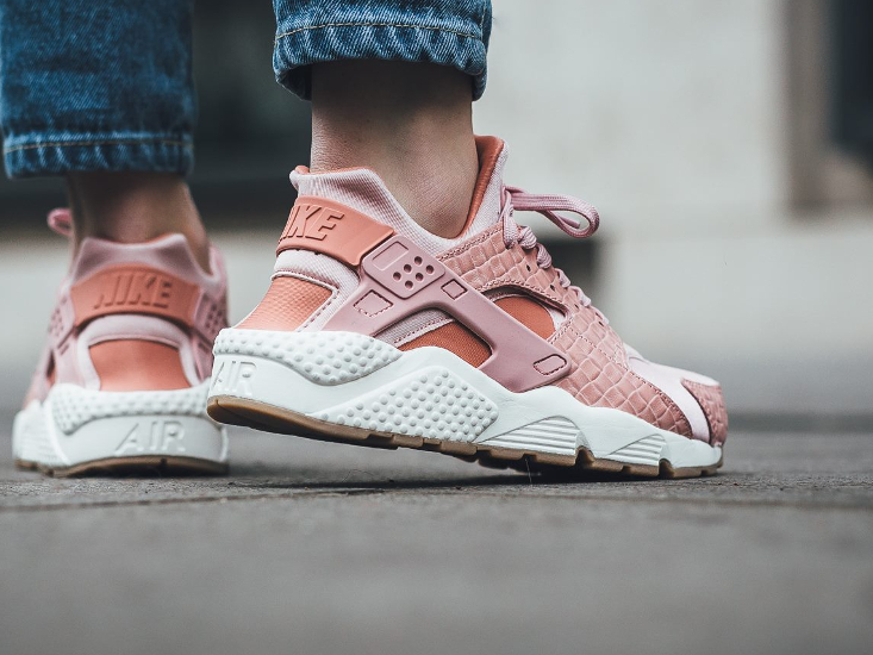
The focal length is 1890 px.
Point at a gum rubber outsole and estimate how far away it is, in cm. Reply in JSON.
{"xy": [454, 449], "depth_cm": 102.3}
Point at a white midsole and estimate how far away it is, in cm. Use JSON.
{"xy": [431, 397], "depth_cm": 101.8}
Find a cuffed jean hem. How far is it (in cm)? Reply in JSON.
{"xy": [374, 47], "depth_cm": 100.0}
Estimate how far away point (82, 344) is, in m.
1.163
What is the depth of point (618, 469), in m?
1.068
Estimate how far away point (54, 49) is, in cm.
118.1
